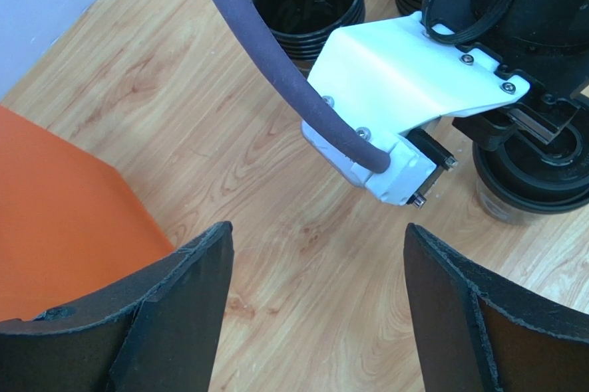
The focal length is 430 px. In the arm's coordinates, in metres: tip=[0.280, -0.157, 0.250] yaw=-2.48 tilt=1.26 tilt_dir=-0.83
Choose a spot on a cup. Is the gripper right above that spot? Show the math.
Cup: pixel (577, 165)
Going straight down, the gripper lands at: (381, 307)
Gap right in the image ≈ 0.134 m
Gap up in the image ≈ 0.072 m
Image right, in the arm's axes = (cos(yaw), sin(yaw)) = (cos(-2.48), sin(-2.48)) = (-0.789, -0.614)
Image up, in the arm's axes = (-sin(yaw), cos(yaw)) = (0.614, -0.789)
Move = gap right · image right + gap up · image up = 0.134 · (-0.789, -0.614) + 0.072 · (0.614, -0.789) = (-0.062, -0.139) m
Goal = tip + move = (0.280, -0.157) + (-0.062, -0.139) = (0.218, -0.296) m
Length of the move = √((-0.062)² + (-0.139)²) = 0.152 m
Lined up (within 0.02 m)? 0.152 ≥ 0.02, so no
